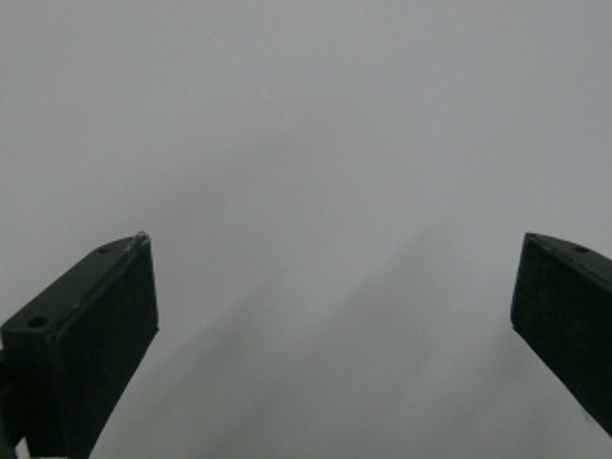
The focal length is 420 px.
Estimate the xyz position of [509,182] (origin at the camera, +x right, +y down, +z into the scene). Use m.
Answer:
(0.071, -0.016, 0.148)

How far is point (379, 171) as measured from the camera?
153mm

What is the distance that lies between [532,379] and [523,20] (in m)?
0.157

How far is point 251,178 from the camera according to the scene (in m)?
0.153

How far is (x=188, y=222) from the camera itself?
14.5 cm

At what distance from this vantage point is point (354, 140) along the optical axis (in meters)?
0.161

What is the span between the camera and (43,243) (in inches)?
5.65

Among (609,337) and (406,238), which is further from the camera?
(406,238)

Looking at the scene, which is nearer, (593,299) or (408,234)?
(593,299)

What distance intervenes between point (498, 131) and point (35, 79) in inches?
8.00

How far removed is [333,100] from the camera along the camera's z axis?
0.171 metres

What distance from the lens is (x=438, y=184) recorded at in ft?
0.489

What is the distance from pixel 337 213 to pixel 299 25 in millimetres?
106

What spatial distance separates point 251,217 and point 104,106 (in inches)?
3.53

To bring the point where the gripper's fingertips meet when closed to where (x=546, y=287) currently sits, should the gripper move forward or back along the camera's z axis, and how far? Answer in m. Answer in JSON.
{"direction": "back", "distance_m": 0.027}

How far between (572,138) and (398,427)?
0.401 feet

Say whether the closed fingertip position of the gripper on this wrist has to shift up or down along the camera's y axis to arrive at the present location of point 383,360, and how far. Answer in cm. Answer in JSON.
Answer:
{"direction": "down", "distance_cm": 3.0}

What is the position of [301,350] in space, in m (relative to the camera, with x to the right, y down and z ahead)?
(-0.002, 0.036, 0.122)

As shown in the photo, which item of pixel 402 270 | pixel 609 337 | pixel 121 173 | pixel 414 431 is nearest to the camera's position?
pixel 609 337

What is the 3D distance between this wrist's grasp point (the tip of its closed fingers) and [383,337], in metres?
0.031

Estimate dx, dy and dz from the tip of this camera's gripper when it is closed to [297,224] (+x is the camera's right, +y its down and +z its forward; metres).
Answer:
(-0.008, -0.009, 0.029)

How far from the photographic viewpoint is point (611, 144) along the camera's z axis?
15.4cm

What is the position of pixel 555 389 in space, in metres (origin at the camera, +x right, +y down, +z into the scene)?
(0.067, 0.043, 0.114)

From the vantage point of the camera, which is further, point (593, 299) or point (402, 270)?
point (402, 270)

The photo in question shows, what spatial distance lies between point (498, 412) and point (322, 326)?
5.2cm

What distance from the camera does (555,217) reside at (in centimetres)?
14.0

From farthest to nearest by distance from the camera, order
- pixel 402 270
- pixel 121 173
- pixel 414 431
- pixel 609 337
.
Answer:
pixel 121 173 → pixel 402 270 → pixel 414 431 → pixel 609 337
